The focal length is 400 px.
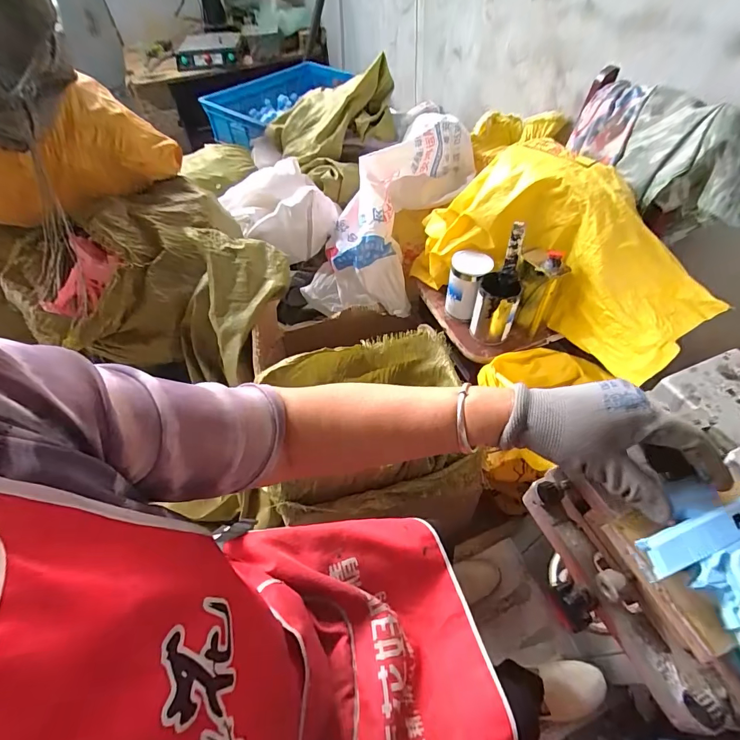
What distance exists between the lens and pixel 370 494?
2.501 ft

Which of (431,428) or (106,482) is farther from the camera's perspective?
(431,428)

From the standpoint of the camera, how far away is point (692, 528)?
26.6cm

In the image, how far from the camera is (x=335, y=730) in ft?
1.269

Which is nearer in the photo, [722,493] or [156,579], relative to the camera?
[156,579]

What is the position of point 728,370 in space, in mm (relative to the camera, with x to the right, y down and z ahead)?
(432, 1, 477)

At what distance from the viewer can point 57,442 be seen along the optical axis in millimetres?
196

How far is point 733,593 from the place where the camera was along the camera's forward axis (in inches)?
9.60

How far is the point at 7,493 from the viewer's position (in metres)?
0.173

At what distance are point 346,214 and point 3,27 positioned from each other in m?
0.845

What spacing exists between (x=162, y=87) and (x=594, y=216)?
2.407 meters

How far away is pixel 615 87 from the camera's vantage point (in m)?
0.875

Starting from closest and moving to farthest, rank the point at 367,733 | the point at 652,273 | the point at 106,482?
the point at 106,482
the point at 367,733
the point at 652,273

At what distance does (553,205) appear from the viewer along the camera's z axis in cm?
86.0

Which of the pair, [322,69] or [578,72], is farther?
[322,69]

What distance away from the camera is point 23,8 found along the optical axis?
81.6cm

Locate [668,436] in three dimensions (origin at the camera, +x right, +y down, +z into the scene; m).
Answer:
(0.203, 0.045, 0.269)

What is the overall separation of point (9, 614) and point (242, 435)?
162mm

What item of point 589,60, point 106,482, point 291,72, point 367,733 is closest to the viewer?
point 106,482

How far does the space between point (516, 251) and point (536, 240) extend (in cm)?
6.9

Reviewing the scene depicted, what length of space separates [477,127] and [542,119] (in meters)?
0.196

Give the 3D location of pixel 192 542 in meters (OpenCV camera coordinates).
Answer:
(-0.122, 0.119, 0.273)

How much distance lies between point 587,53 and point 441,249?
0.696m
